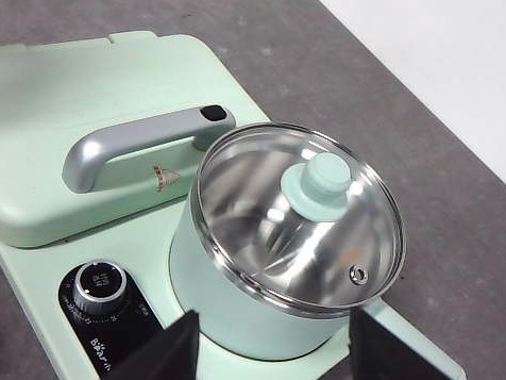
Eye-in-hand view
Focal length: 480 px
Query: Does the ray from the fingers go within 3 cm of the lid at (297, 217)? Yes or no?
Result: no
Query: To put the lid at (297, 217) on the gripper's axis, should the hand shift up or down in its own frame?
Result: down
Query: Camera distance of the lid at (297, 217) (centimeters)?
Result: 32.5 cm
